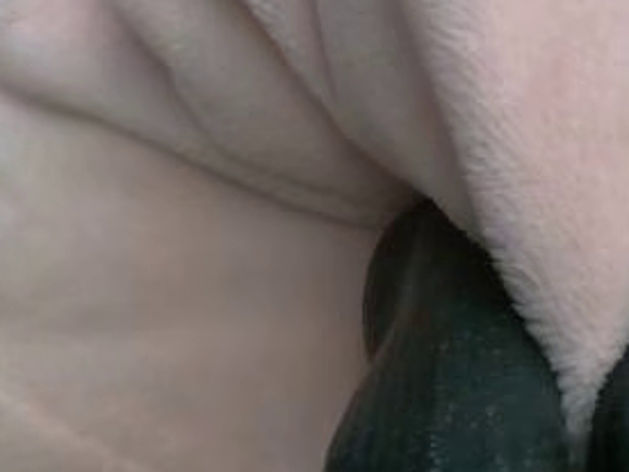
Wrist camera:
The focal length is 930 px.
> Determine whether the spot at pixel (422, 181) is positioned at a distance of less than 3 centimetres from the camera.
No.
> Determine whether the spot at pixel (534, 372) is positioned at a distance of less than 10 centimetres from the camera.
Yes.
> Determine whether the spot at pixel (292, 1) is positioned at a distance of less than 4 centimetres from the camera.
No.
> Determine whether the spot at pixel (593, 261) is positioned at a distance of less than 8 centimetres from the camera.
Yes.
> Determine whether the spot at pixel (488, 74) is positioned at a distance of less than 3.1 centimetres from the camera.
No.
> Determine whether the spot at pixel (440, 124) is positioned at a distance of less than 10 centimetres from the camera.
Yes.
